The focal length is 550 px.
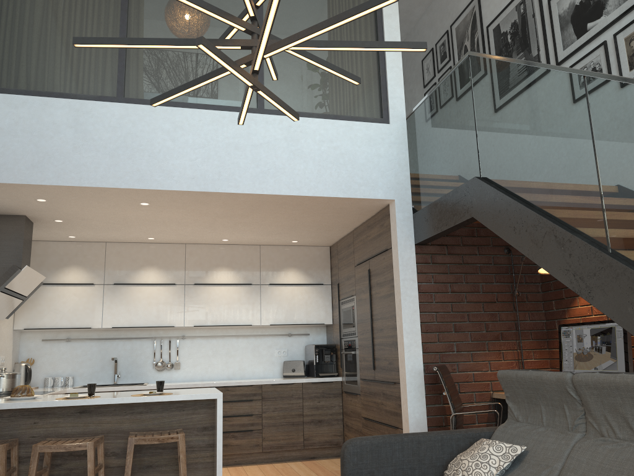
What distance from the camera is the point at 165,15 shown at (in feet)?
15.3

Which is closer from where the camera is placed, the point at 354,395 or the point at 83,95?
the point at 83,95

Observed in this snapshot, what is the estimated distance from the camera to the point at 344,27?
199 inches

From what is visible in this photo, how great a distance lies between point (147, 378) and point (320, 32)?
537 cm

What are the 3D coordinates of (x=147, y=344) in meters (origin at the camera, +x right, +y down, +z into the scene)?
(-1.94, 1.22, 6.28)

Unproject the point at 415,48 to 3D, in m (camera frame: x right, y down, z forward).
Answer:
(0.34, -0.66, 1.91)

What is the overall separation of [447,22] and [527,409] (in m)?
5.24

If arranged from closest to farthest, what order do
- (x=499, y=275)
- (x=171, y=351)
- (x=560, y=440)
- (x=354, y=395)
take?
(x=560, y=440)
(x=499, y=275)
(x=354, y=395)
(x=171, y=351)

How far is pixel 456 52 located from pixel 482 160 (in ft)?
10.6

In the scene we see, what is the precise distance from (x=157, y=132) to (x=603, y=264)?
3.31 metres

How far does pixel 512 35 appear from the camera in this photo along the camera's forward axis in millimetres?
5419

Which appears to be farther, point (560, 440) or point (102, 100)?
point (102, 100)

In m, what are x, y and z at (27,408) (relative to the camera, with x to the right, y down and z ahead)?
(-2.08, 1.22, 3.94)

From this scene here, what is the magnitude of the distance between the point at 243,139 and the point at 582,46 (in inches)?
113

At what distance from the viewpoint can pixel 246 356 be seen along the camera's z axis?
21.4 ft

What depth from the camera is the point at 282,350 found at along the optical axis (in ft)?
21.8

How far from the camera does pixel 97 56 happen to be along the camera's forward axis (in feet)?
14.5

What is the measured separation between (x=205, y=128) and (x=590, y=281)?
307 cm

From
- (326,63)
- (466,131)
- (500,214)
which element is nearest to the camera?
(326,63)

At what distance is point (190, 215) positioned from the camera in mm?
5100

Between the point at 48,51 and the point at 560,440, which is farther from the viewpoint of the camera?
the point at 48,51

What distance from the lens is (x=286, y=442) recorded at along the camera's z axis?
5.87m

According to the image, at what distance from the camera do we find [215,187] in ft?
14.4
